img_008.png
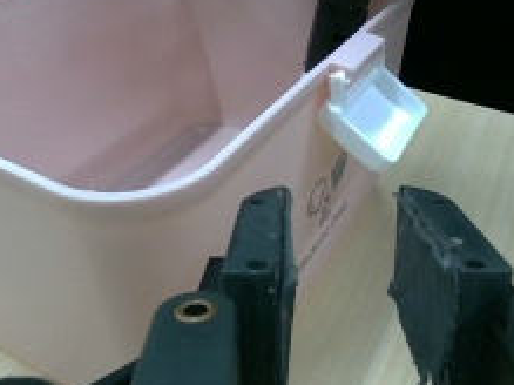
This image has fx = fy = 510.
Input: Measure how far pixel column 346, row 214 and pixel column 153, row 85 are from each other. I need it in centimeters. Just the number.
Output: 15.3
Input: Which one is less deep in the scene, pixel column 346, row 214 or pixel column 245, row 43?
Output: pixel column 346, row 214
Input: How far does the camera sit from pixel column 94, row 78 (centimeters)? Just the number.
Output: 28.7
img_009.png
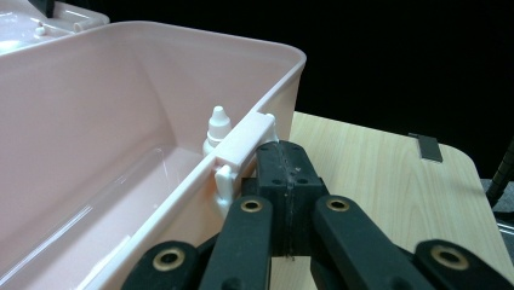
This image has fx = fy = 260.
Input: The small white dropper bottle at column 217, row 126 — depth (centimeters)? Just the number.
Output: 18.2
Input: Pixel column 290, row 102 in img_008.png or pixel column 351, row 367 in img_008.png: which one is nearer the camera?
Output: pixel column 290, row 102 in img_008.png
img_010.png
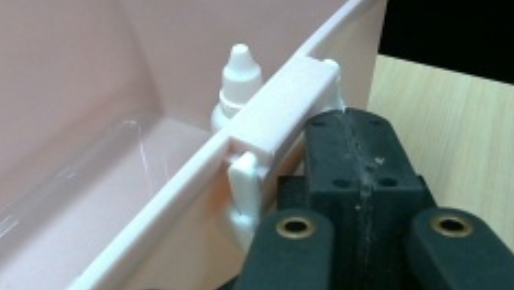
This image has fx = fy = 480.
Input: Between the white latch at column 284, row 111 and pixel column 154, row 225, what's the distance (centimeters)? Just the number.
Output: 2.9
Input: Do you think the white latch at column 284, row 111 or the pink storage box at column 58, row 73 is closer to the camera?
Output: white latch
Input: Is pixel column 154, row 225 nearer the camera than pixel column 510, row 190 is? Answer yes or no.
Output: yes
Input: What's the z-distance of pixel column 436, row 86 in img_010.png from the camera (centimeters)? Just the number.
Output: 31.2
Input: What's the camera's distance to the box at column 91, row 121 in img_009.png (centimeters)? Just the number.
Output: 21.0
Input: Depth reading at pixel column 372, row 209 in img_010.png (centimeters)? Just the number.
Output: 7.4
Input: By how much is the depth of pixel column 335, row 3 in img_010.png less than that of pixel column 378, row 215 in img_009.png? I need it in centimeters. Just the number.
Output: 3.4
